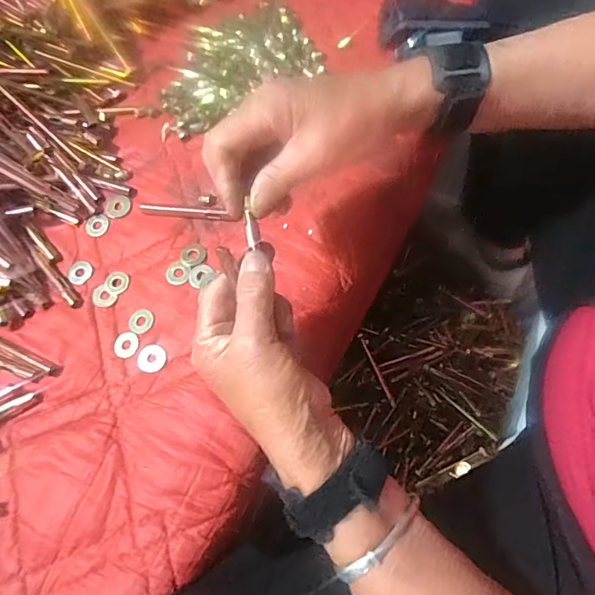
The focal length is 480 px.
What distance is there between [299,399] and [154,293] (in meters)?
0.19

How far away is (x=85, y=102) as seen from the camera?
491 mm

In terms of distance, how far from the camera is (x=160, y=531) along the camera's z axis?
0.34 m

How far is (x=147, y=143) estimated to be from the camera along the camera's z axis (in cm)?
47.3

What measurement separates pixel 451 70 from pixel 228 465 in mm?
306

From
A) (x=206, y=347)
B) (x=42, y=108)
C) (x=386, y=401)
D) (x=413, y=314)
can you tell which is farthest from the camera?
(x=413, y=314)

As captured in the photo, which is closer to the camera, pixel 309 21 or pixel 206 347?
pixel 206 347

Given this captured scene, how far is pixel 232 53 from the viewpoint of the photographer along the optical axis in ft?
1.53

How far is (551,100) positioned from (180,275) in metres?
0.30

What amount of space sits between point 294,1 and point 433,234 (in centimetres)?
43.5

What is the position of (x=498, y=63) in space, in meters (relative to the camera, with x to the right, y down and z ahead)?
(0.124, -0.144, 0.295)

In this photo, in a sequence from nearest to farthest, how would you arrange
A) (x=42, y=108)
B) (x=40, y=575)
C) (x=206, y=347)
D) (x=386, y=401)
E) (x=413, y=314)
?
1. (x=206, y=347)
2. (x=40, y=575)
3. (x=42, y=108)
4. (x=386, y=401)
5. (x=413, y=314)

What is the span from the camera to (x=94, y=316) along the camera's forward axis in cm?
40.9

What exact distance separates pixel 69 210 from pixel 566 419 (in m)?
0.45

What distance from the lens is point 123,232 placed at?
1.429 ft

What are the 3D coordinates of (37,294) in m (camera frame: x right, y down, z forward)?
(-0.223, -0.003, 0.411)

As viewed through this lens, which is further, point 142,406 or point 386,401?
point 386,401

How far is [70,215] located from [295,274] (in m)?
0.22

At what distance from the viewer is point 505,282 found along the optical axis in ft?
2.55

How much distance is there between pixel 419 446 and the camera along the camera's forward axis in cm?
66.5

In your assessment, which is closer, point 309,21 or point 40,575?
point 40,575

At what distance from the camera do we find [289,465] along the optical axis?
27.1 cm

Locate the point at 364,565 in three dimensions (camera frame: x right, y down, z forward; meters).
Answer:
(0.037, 0.147, 0.263)
